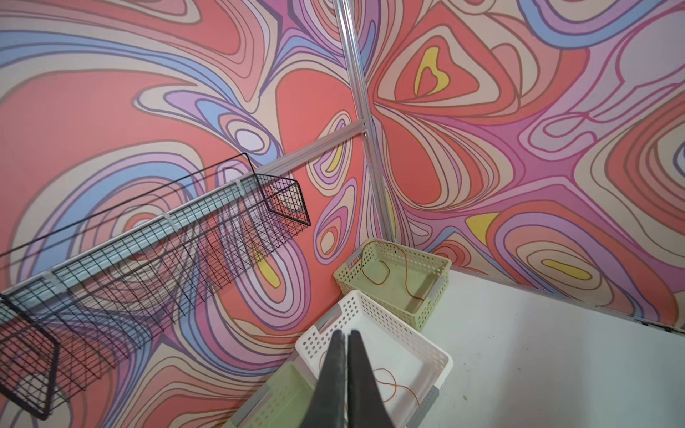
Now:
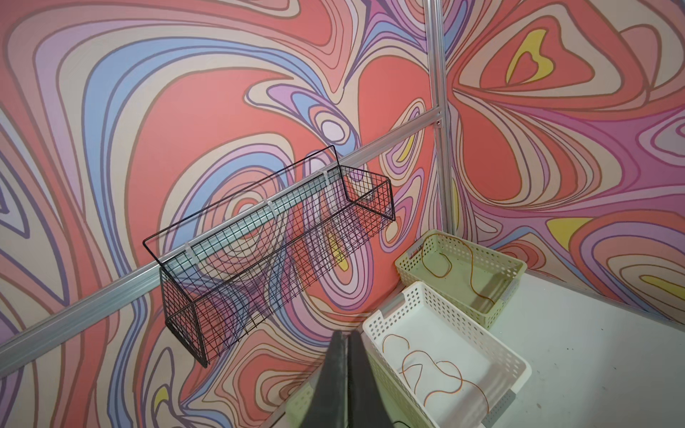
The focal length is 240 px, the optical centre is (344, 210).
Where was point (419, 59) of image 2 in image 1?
[338, 74]
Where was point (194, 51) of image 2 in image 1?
[60, 48]
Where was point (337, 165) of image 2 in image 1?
[253, 173]
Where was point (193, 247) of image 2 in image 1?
[56, 273]
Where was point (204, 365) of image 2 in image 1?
[41, 418]
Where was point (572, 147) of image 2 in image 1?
[474, 150]
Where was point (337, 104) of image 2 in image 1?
[253, 113]
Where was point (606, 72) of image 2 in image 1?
[487, 83]
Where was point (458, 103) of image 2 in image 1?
[380, 115]
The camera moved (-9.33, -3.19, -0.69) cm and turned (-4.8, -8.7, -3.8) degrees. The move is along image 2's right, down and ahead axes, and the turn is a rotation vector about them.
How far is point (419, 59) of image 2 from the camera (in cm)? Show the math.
In image 1: (338, 74)
Lens distortion: small, but non-square pixels can throw off triangulation
Depth ~ 66.5 cm
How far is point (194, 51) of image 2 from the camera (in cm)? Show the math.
In image 1: (60, 48)
Lens distortion: small, but non-square pixels can throw off triangulation
Depth ~ 38.5 cm
